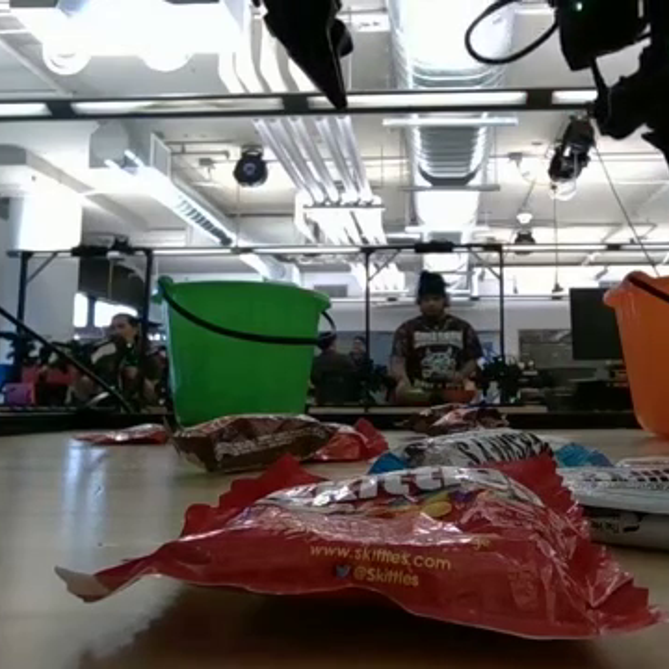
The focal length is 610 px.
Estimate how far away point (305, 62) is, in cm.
52.8
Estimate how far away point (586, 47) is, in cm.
55.2
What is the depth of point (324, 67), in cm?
53.0
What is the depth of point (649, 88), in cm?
45.2
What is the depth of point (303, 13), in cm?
50.9
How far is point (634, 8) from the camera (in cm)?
52.5
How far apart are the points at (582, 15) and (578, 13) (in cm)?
0.4
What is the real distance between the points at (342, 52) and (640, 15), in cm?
29.3
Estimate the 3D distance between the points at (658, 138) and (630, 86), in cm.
7.3
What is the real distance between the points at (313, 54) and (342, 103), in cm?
5.1
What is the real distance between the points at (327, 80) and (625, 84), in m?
0.250
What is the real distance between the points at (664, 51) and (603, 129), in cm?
8.1
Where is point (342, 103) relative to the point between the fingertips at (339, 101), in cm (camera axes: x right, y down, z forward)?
0.2, -0.2, 1.0
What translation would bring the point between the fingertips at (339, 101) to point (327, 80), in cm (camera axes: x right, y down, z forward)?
-0.7, -1.1, -1.9
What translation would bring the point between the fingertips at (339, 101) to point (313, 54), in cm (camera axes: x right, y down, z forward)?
-1.9, -3.0, -2.6
